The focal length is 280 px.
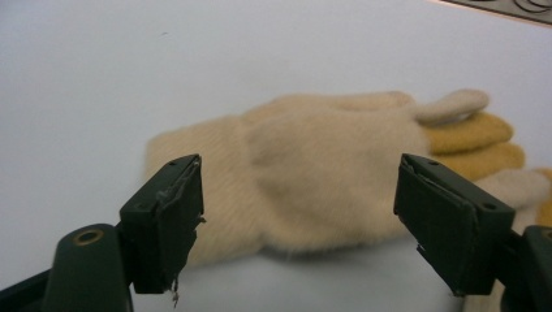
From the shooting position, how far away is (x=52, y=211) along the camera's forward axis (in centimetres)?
15.4

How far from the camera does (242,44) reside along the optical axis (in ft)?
0.713

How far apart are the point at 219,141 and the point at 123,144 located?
0.071 m

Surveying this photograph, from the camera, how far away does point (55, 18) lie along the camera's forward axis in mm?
239

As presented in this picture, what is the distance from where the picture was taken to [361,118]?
14.3 cm

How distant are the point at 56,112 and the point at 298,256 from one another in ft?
0.602

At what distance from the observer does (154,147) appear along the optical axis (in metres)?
0.156

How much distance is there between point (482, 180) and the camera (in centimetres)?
13.8

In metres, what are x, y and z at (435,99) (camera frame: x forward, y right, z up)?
(0.186, 0.106, 0.037)

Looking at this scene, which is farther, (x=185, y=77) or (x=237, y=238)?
(x=185, y=77)

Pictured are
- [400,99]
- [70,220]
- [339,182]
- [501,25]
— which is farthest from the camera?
[501,25]

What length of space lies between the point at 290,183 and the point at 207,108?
3.41 inches

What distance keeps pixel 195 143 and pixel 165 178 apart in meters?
0.073

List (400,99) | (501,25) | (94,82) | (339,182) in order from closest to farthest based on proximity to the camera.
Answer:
(339,182)
(400,99)
(94,82)
(501,25)

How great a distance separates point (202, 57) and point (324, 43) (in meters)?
0.093

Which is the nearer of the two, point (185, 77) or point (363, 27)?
point (185, 77)

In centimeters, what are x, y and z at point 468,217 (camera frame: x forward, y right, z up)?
(6.5, 4.4, -1.4)

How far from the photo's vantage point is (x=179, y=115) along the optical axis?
185 mm

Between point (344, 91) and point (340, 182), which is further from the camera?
point (344, 91)

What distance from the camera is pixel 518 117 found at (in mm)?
178

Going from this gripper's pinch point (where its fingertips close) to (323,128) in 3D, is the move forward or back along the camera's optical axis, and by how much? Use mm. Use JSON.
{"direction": "forward", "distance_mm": 28}

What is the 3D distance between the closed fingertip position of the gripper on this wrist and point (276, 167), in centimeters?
2.7

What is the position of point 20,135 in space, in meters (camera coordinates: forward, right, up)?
(0.179, -0.163, 0.013)

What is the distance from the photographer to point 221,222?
0.405ft

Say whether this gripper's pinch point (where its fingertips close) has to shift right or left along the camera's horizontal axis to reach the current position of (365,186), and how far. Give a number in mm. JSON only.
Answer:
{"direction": "right", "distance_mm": 29}

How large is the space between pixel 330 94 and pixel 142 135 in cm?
12.4

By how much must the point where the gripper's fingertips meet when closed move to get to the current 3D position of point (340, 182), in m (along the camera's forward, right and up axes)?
(0.014, 0.020, -0.005)
